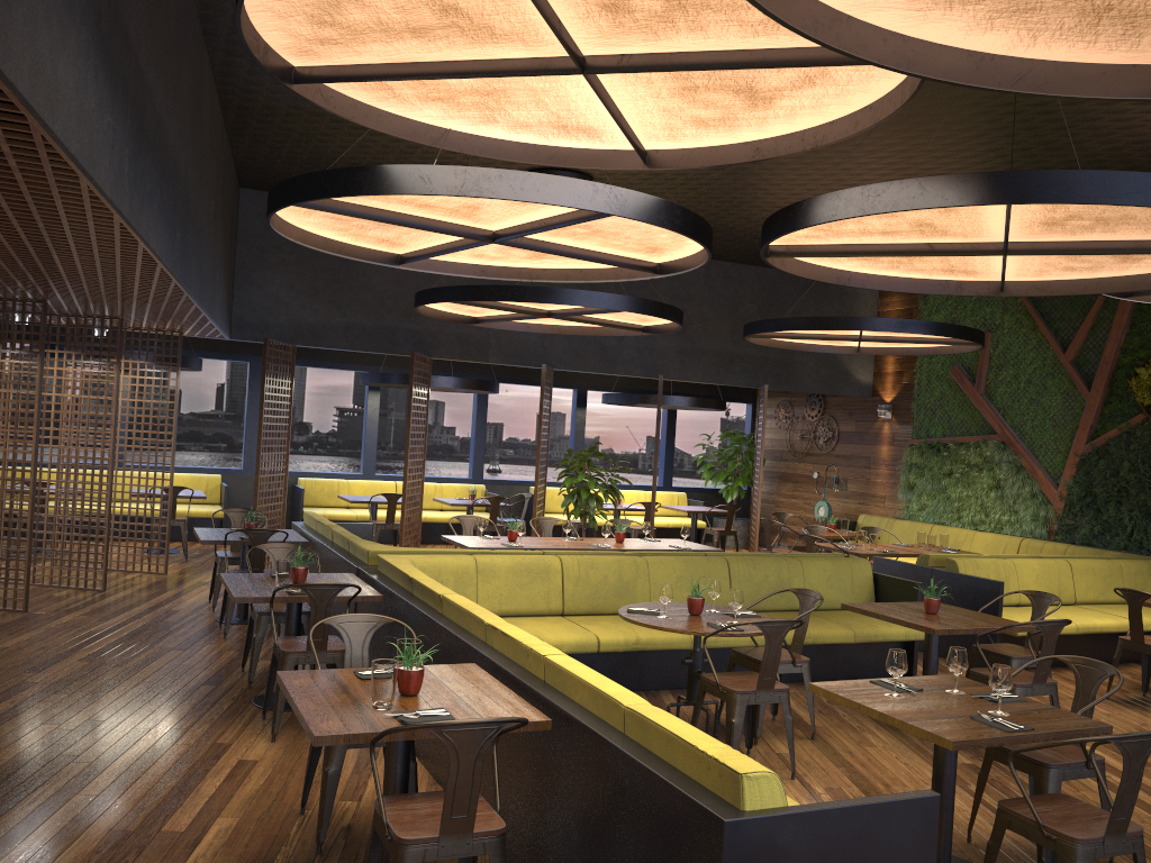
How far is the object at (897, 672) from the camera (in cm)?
450.3
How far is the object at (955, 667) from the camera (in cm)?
464.5
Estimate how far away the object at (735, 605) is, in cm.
605.8
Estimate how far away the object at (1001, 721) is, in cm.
415.0
